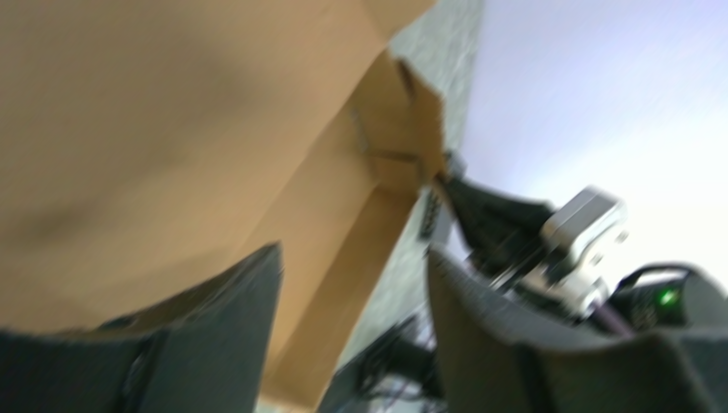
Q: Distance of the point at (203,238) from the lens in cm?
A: 20.1 cm.
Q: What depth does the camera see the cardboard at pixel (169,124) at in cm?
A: 17.6 cm.
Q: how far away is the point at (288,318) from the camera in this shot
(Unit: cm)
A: 36.5 cm.
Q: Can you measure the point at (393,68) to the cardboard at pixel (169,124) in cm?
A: 18.8 cm.
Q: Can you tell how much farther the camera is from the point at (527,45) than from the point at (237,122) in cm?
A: 54.7 cm.
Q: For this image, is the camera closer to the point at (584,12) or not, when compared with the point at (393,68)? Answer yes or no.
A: No.
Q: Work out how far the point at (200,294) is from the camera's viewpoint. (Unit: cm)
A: 9.4 cm.
